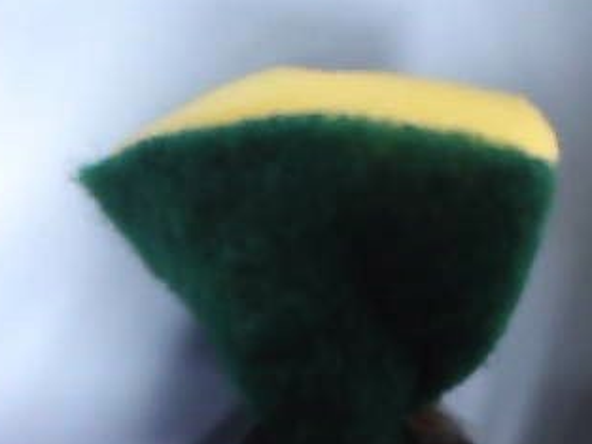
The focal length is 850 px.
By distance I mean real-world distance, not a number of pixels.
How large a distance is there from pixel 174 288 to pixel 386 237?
2.6cm

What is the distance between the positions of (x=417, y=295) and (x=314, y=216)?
0.016 metres

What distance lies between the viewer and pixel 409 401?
0.103m

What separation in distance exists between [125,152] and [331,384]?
0.038 meters

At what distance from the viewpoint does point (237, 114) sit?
0.333 feet

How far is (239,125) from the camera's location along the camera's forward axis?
0.324 feet

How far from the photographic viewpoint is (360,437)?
0.324 ft

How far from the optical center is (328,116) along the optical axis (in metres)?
0.099

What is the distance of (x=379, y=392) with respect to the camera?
0.326 ft

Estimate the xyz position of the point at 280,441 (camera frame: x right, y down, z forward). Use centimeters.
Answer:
(-0.2, 2.5, 9.9)

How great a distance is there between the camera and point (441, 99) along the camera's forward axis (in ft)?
0.373

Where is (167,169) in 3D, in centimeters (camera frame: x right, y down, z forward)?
(-1.5, -0.6, 10.0)

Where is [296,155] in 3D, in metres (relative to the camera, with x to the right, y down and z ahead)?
(0.000, -0.008, 0.097)

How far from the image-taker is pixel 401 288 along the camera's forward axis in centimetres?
10.0

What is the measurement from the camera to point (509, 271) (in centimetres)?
10.1

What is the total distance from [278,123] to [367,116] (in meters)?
0.011
